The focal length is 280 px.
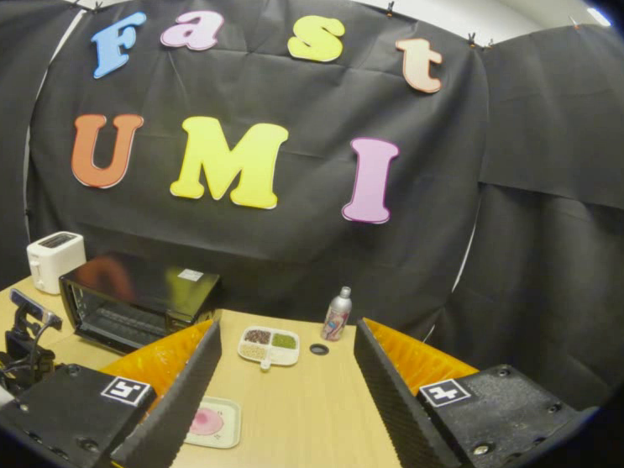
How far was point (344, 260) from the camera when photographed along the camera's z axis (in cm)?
89.0

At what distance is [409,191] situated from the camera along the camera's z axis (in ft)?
2.832

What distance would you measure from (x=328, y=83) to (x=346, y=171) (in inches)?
14.28

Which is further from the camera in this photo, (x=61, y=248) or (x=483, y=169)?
(x=483, y=169)

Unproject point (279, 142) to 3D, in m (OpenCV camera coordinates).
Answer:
(-0.100, -0.326, 0.801)

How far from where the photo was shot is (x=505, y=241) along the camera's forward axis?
2.302 feet

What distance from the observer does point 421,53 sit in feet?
2.670

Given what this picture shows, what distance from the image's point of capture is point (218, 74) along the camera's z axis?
0.729 m

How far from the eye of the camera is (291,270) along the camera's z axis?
2.899ft

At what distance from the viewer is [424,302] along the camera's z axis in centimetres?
94.7

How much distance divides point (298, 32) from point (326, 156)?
616mm

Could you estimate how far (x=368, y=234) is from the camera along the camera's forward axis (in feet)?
2.882

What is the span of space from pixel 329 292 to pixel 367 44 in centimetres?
108.6

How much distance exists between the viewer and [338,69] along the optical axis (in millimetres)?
785

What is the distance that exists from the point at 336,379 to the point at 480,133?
105.6cm

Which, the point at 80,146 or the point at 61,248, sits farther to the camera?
the point at 80,146

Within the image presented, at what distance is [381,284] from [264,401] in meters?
0.604

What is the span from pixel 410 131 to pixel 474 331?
80.4 cm

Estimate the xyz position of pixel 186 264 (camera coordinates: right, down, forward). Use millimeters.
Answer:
(-423, 121, 838)

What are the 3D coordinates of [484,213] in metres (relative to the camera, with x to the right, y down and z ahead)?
(0.621, -0.072, 0.822)

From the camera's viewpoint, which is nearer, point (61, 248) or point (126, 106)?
point (61, 248)
